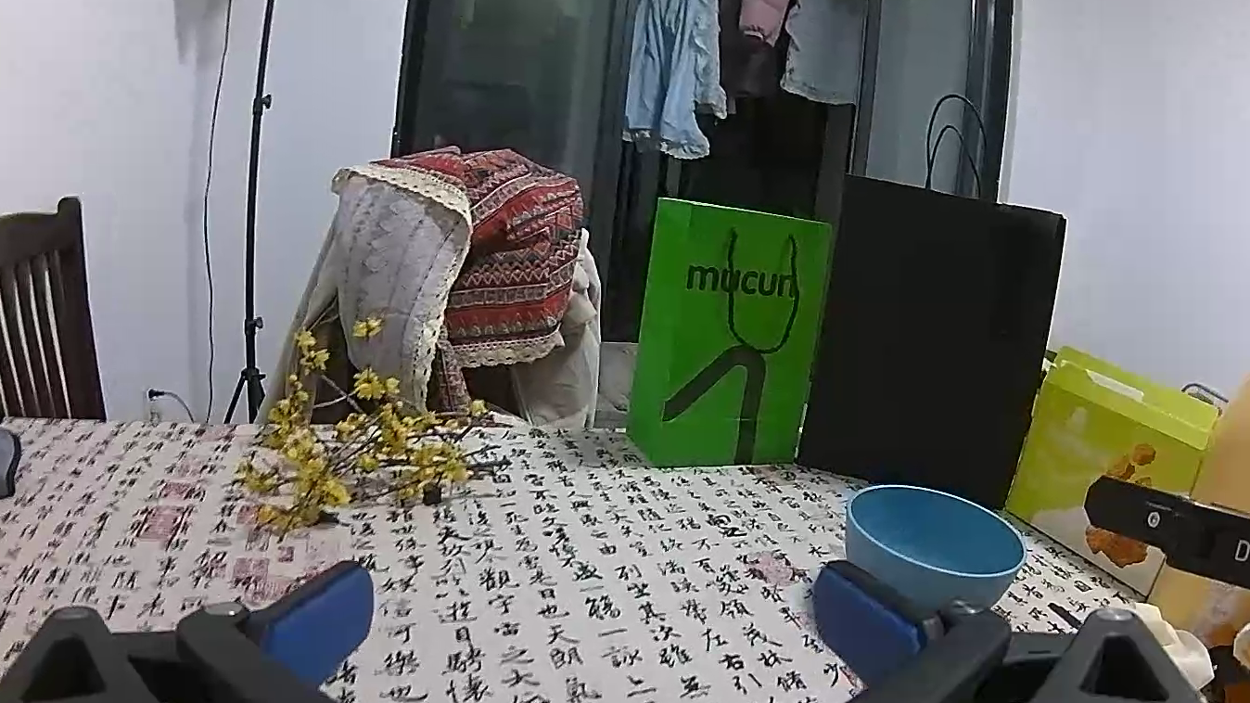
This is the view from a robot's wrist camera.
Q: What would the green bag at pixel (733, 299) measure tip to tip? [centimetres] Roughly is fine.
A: 28 cm
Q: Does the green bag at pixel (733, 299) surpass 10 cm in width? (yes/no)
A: Yes
